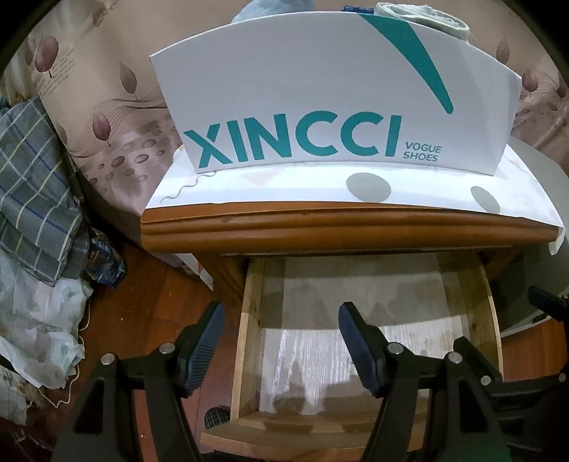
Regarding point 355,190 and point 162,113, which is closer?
point 355,190

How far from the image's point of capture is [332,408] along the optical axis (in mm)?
228

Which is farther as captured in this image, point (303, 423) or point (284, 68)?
point (303, 423)

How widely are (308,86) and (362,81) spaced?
3.4 centimetres

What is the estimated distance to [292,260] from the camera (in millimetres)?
368

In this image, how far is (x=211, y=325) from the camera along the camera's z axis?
9.3 centimetres

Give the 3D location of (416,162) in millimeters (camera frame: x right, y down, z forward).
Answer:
(108, -66, 142)

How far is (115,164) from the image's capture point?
0.43m

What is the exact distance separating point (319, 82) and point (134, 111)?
49.4cm

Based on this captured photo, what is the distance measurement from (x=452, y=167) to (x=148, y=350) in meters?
0.81

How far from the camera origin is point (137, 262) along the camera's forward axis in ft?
2.52

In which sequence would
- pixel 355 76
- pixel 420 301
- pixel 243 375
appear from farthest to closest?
1. pixel 420 301
2. pixel 243 375
3. pixel 355 76

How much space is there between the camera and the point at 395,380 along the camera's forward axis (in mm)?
56

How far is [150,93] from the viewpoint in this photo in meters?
0.33

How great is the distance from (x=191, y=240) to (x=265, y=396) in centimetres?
23.9

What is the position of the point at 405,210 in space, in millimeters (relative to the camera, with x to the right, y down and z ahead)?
(79, -22, 122)

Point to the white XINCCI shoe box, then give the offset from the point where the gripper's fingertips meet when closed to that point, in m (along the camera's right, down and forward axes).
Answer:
(320, 106), offset (0.025, -0.125, -0.010)

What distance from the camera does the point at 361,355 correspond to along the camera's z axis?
79 mm
